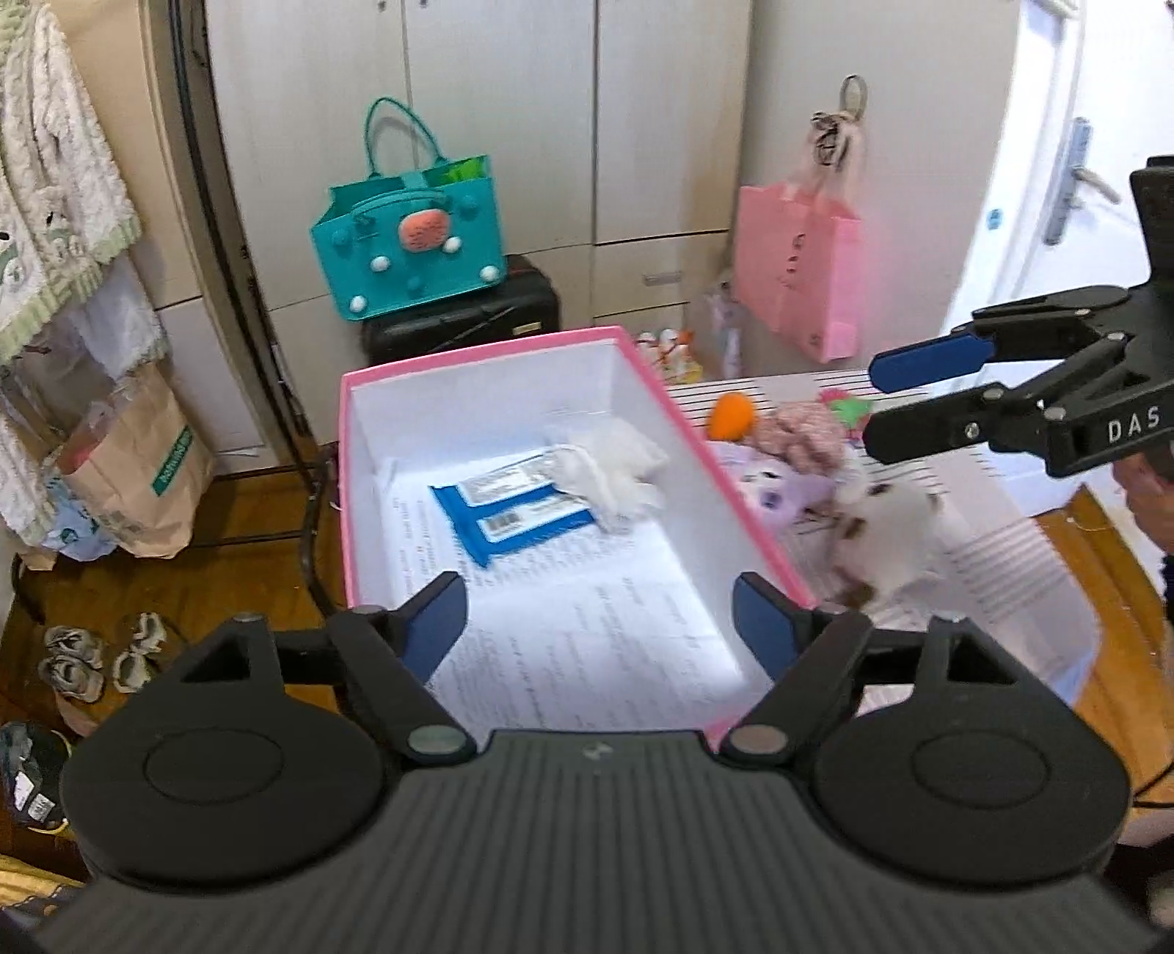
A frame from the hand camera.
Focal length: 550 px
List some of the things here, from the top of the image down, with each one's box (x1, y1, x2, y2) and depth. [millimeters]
1. teal tote bag: [310, 97, 506, 320]; 775 mm
2. pink bag: [734, 113, 863, 363]; 895 mm
3. black suitcase: [361, 255, 561, 365]; 928 mm
4. white box with pink rim: [339, 328, 813, 743]; 340 mm
5. brown paper bag: [65, 364, 214, 557]; 819 mm
6. orange toy: [707, 392, 756, 442]; 456 mm
7. pink plush toy: [748, 401, 848, 476]; 400 mm
8. white cloth: [549, 417, 668, 532]; 366 mm
9. purple plush toy: [710, 442, 836, 534]; 388 mm
10. blue and white packet: [431, 454, 594, 568]; 387 mm
11. white and brown plush toy: [831, 483, 941, 609]; 334 mm
12. shoe: [132, 612, 167, 655]; 875 mm

